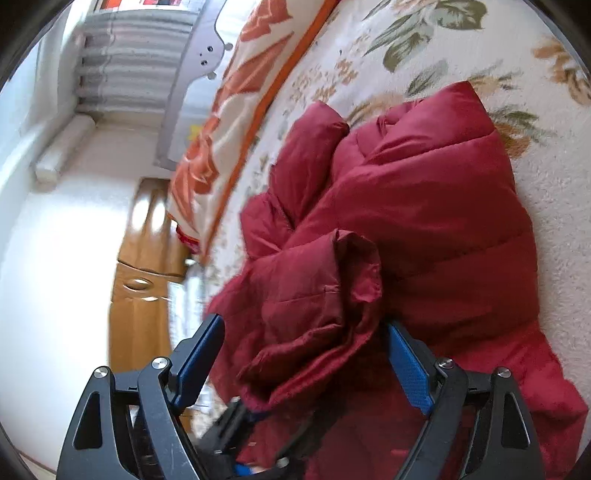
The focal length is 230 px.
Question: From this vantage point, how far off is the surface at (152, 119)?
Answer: 1.643 m.

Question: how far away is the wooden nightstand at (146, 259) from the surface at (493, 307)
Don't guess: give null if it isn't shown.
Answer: 1.547 m.

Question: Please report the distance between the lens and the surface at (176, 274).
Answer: 1.264 m.

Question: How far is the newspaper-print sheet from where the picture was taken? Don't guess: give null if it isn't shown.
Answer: null

